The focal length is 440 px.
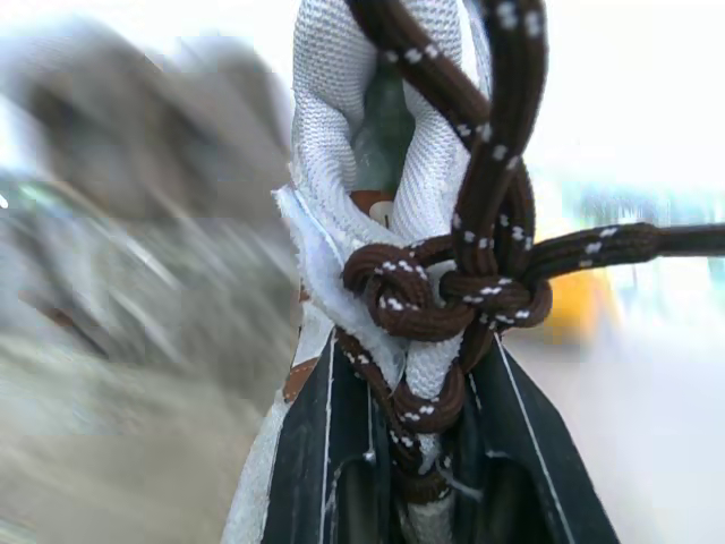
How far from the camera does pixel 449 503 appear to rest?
68 millimetres

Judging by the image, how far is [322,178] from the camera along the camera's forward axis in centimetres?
8.2

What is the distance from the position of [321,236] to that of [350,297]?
0.045 ft

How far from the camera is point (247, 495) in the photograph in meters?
0.08

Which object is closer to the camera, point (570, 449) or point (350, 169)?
point (570, 449)

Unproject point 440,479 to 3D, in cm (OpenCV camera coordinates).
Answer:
(1.2, 3.1, 6.7)

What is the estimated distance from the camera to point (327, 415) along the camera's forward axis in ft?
0.20

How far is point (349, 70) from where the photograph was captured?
83mm

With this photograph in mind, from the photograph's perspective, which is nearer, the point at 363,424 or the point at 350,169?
the point at 363,424

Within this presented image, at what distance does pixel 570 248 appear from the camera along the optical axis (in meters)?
0.06

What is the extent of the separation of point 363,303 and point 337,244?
13 mm

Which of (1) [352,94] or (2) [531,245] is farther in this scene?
(1) [352,94]

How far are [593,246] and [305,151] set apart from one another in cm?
5.3

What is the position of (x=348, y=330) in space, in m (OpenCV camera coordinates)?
(-0.002, 0.008, 0.069)

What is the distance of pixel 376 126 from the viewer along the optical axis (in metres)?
0.10

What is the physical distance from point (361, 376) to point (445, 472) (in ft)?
0.06

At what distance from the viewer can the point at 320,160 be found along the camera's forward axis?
84 mm

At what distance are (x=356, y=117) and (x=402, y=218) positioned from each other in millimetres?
28

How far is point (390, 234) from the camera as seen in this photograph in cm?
7.5

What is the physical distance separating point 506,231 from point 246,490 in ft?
0.21

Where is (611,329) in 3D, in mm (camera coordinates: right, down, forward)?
(289, 60, 508)
